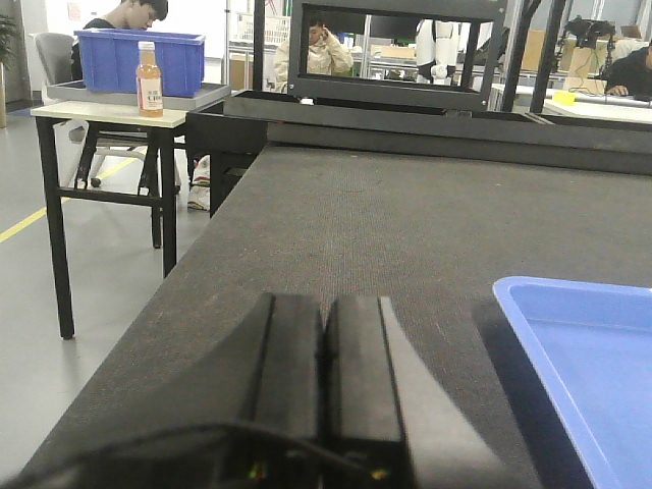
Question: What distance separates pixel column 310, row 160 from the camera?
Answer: ~92.4 centimetres

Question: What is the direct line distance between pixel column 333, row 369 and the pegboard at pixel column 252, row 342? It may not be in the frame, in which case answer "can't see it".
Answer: can't see it

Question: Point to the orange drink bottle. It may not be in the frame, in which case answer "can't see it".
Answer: column 151, row 76

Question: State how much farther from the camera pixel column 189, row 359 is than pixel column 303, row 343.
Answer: ~27.7 centimetres

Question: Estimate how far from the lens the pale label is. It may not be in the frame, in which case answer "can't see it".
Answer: ~129.6 centimetres

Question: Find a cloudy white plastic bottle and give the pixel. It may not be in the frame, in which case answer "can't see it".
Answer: can't see it

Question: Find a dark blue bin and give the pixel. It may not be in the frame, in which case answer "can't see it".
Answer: column 112, row 59

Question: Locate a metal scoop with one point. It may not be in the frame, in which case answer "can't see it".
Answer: can't see it

